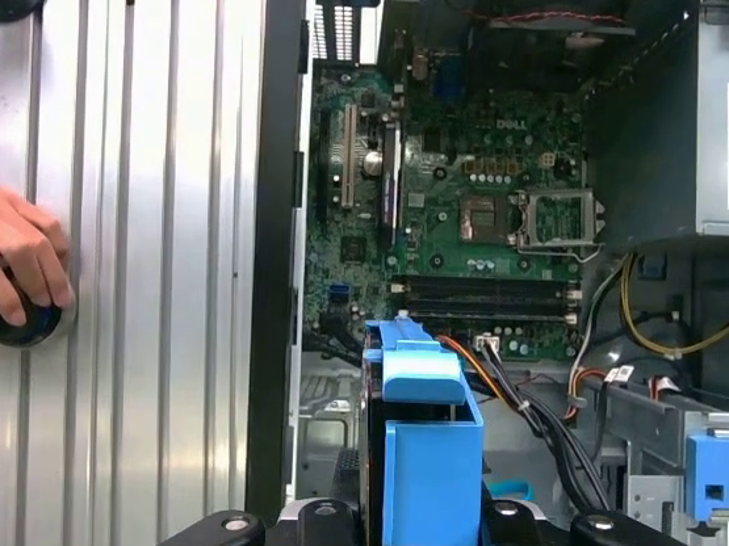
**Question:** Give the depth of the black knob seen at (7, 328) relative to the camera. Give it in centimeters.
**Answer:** 40.3 centimeters

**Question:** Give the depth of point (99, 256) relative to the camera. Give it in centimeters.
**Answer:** 45.6 centimeters

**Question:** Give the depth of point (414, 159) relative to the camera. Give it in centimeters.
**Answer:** 44.7 centimeters

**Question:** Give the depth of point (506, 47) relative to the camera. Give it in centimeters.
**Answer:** 33.6 centimeters

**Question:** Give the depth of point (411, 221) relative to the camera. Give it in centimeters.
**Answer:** 44.4 centimeters

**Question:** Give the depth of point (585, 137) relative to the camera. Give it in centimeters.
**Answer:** 45.1 centimeters

